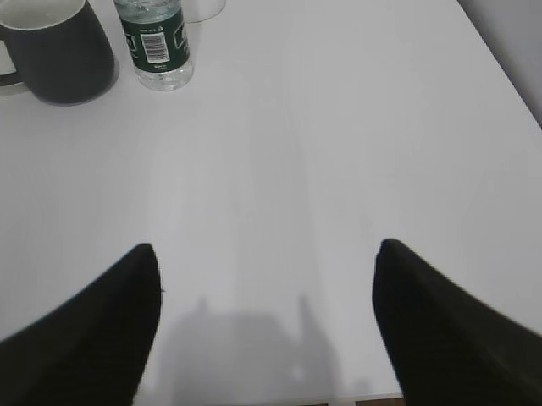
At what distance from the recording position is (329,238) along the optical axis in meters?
0.319

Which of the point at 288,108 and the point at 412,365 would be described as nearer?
the point at 412,365

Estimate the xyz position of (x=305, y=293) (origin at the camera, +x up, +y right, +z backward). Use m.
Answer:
(-0.075, 0.023, -0.293)

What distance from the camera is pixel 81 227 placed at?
0.324m

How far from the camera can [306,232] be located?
32.2 cm

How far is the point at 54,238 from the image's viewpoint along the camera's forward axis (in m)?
0.318

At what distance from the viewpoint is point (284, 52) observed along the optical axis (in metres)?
0.452

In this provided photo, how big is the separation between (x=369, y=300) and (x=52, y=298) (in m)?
0.221

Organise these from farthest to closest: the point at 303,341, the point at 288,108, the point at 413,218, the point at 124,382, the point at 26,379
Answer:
the point at 288,108, the point at 413,218, the point at 303,341, the point at 124,382, the point at 26,379

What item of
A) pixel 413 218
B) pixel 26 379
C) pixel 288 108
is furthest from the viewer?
pixel 288 108

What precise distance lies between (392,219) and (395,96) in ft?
0.473

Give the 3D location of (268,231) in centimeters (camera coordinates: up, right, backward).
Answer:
(-3.4, -0.4, -32.2)

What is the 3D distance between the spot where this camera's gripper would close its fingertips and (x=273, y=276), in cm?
18.4

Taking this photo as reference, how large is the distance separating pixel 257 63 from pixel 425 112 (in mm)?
179

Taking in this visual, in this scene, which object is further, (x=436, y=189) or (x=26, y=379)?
(x=436, y=189)

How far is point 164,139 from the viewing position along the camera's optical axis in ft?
1.235

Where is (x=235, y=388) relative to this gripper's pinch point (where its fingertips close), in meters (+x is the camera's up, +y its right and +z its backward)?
(-0.099, -0.022, -0.137)

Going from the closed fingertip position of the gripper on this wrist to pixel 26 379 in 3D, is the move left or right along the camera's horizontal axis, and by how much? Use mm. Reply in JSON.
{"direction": "left", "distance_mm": 35}

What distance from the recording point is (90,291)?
3.55 inches

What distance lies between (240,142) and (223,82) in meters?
0.085

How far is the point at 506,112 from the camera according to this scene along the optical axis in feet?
1.307

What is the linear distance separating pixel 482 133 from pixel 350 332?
0.228 m

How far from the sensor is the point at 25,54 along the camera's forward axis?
35.1 centimetres

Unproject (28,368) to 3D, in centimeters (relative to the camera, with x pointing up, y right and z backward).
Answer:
(-2.8, -3.7, -6.4)

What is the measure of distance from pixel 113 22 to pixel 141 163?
0.728 ft

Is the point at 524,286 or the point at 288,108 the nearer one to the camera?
the point at 524,286

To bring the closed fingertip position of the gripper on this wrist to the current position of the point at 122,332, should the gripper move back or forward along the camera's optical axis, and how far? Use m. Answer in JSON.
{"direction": "back", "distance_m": 0.028}
